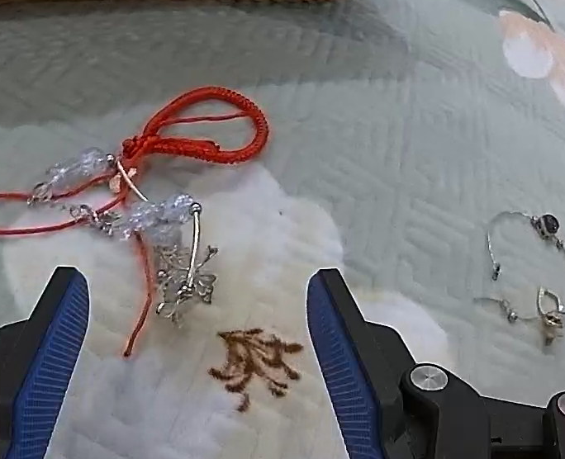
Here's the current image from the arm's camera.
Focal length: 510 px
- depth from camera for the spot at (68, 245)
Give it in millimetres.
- 141 millimetres
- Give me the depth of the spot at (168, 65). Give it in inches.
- 7.8 inches
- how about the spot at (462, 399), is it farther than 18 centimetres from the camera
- No
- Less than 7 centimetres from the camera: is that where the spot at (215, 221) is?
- No
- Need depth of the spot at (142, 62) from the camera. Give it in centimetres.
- 19.4 centimetres
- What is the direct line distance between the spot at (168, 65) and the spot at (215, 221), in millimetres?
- 76 millimetres
